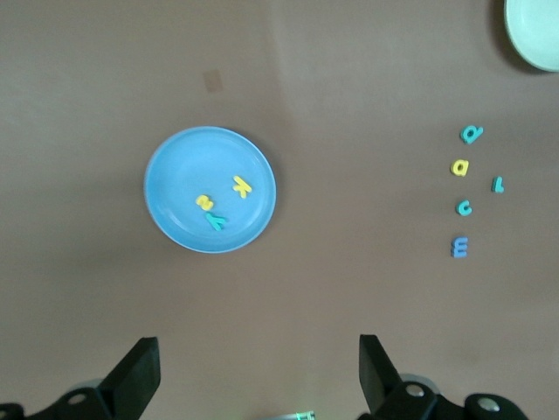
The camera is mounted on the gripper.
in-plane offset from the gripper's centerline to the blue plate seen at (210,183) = 10 centimetres left and 8 centimetres up.
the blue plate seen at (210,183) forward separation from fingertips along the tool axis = 38 centimetres.
